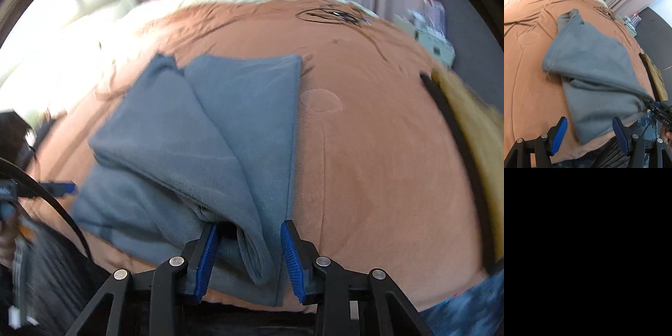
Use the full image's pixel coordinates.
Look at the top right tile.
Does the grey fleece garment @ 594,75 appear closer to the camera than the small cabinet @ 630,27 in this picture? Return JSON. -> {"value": true}
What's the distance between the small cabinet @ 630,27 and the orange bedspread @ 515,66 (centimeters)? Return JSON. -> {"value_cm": 177.7}
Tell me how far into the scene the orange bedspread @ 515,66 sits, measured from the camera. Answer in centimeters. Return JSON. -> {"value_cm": 11.5}
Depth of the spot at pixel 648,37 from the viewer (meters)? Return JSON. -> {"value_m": 1.235}
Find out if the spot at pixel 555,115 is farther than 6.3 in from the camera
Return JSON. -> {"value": false}
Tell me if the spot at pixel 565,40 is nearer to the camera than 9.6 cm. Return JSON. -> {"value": false}
